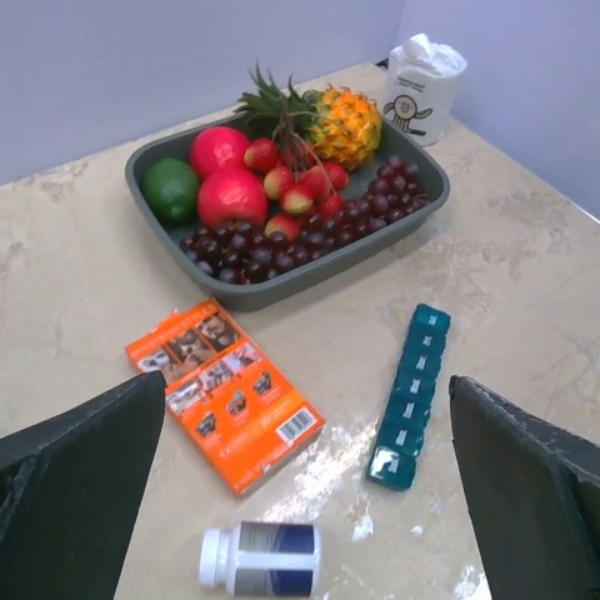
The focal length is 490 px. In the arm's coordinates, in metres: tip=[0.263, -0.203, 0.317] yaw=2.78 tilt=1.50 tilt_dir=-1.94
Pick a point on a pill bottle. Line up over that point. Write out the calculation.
Pill bottle: pixel (258, 559)
Spot straight below the gripper: (276, 552)
Offset right in the picture ≈ -0.012 m
Offset up in the picture ≈ -0.005 m
Picture right, in the arm's axes = (cos(yaw), sin(yaw)) = (cos(2.78), sin(2.78)) = (-0.935, 0.354)
Picture up, in the arm's axes = (-sin(yaw), cos(yaw)) = (-0.354, -0.935)
Move = offset right * picture right + offset up * picture up = -0.012 * (-0.935, 0.354) + (-0.005) * (-0.354, -0.935) = (0.013, 0.000) m
Target = tip + move = (0.263, -0.203) + (0.013, 0.000) = (0.276, -0.203) m
Distance to move = sqrt(0.013^2 + 0.000^2) = 0.013 m
Lined up to begin with (within 0.02 m)? 0.013 < 0.02, so yes
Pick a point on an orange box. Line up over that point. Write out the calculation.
Orange box: pixel (228, 394)
Spot straight below the gripper: (276, 552)
Offset right in the picture ≈ -0.051 m
Offset up in the picture ≈ 0.134 m
Picture right, in the arm's axes = (cos(yaw), sin(yaw)) = (cos(2.78), sin(2.78)) = (-0.935, 0.354)
Picture up, in the arm's axes = (-sin(yaw), cos(yaw)) = (-0.354, -0.935)
Move = offset right * picture right + offset up * picture up = -0.051 * (-0.935, 0.354) + 0.134 * (-0.354, -0.935) = (0.000, -0.143) m
Target = tip + move = (0.263, -0.203) + (0.000, -0.143) = (0.263, -0.346) m
Distance to move = sqrt(0.000^2 + (-0.143)^2) = 0.143 m
Lined up to begin with (within 0.02 m)? 0.143 >= 0.02, so no
